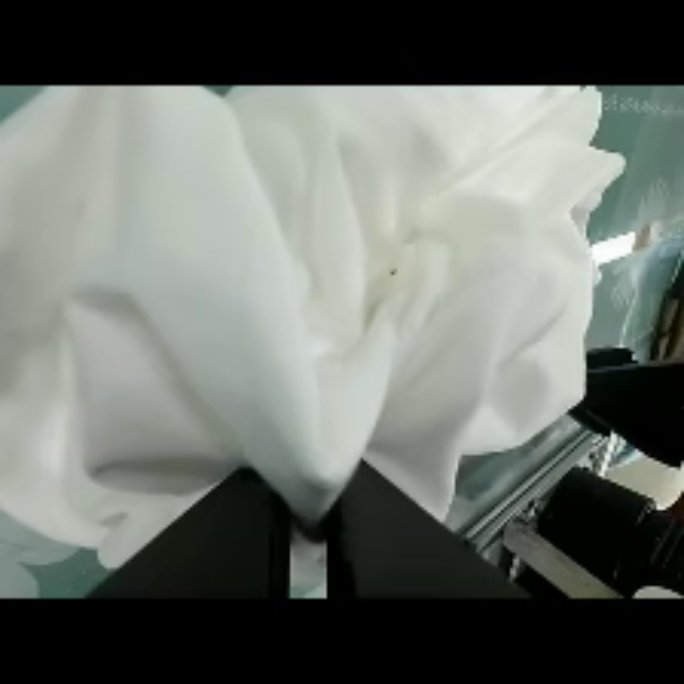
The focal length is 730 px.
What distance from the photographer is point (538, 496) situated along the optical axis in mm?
600

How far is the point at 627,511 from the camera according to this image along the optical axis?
0.61m

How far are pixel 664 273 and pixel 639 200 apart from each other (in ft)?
0.67

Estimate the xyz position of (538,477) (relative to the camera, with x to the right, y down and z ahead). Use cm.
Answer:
(18.2, 10.3, 60.7)

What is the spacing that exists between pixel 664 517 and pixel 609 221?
9.88 inches

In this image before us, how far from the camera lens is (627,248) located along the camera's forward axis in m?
0.61

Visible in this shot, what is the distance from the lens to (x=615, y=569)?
1.932ft

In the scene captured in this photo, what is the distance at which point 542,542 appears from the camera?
1.903 ft

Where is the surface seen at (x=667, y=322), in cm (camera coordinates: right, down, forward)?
(40.8, -3.7, 85.9)

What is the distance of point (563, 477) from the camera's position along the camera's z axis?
647 mm

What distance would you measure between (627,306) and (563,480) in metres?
0.18

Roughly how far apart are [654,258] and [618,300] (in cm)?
8.8

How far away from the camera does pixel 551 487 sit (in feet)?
2.03

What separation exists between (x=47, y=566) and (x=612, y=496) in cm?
52.8

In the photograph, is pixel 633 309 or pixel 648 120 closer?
pixel 648 120

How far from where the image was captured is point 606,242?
560 mm

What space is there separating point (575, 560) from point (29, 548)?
19.70 inches

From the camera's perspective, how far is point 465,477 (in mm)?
490

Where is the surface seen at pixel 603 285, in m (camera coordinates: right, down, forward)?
(0.231, -0.056, 0.596)
